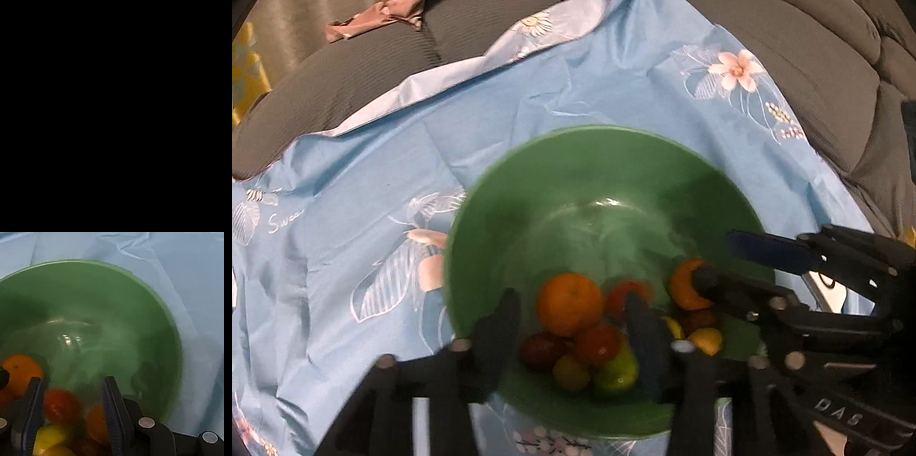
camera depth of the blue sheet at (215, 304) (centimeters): 27.2
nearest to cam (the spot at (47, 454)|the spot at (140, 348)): spot at (47, 454)
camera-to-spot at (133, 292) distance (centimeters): 18.8
